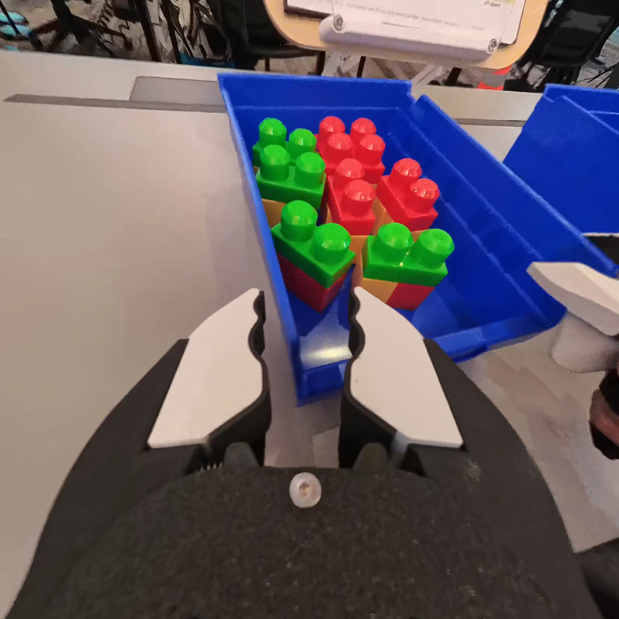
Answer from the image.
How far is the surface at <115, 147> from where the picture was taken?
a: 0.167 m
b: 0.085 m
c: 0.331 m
c
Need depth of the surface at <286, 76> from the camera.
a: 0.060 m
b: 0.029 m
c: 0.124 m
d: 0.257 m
d
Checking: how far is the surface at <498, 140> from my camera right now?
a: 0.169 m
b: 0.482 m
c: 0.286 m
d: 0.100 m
b
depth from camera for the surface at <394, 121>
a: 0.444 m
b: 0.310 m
b
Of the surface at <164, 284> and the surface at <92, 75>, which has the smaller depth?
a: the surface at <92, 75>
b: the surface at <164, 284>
b
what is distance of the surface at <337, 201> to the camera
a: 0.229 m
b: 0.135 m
a
